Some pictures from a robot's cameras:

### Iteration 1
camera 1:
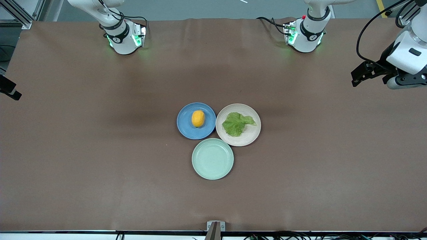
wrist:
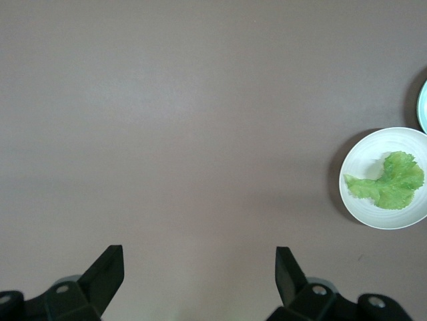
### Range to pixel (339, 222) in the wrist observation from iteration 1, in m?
Approximately 0.607 m.

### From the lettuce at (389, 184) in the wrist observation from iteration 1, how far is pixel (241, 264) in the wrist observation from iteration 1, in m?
Approximately 0.390 m.


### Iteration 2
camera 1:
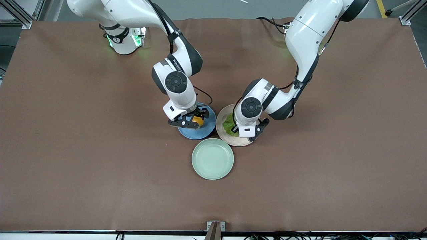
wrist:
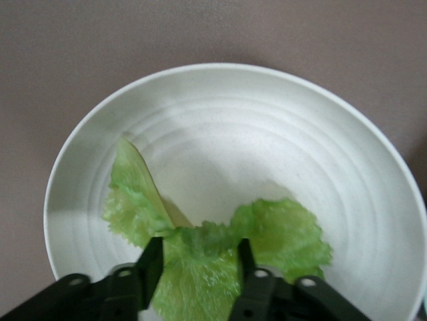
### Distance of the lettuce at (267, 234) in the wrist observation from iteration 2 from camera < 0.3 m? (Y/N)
Y.

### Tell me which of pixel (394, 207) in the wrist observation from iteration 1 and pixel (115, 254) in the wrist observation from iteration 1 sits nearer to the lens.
Pixel (115, 254) in the wrist observation from iteration 1.

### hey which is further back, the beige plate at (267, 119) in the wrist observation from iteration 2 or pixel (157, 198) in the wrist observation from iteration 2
Pixel (157, 198) in the wrist observation from iteration 2.

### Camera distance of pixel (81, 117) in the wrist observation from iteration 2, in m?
Approximately 0.174 m.

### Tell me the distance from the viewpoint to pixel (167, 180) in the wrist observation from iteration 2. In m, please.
Approximately 0.169 m.

